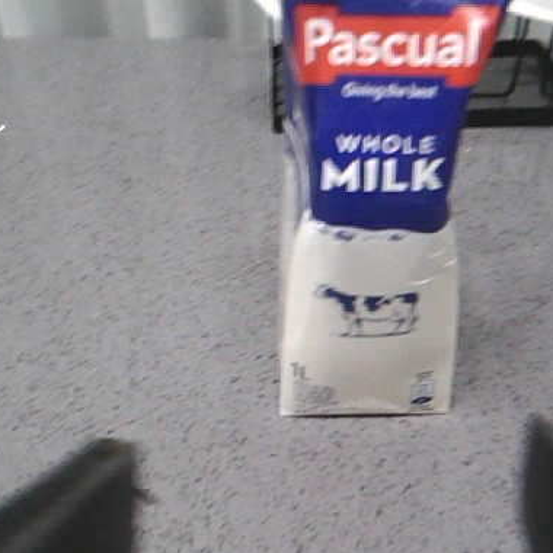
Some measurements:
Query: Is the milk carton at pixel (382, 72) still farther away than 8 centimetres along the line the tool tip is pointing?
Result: yes
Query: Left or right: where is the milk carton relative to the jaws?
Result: Pretty sure it's right.
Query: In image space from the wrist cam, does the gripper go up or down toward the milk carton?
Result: Go up to aim at the milk carton.
